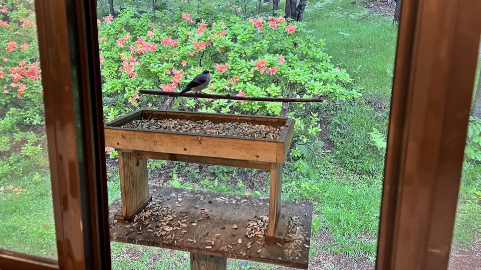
the feeder tray located at x=195, y=151 depth (from camera) = 1.57 m
viewer distance to the weathered wood plank located at x=232, y=97 = 1.78 m
approx. length of the feeder leg located at x=274, y=197 = 0.23 m
greater longest dimension the sunflower seed pile located at x=207, y=128 vs the weathered wood plank located at x=232, y=97 = the weathered wood plank
the dark bird located at x=197, y=83 tip-to-tip length = 0.17 m
more distant of the sunflower seed pile located at x=207, y=128 / the dark bird located at x=197, y=83 = the dark bird
camera depth of the feeder leg located at x=274, y=197 = 1.61 m
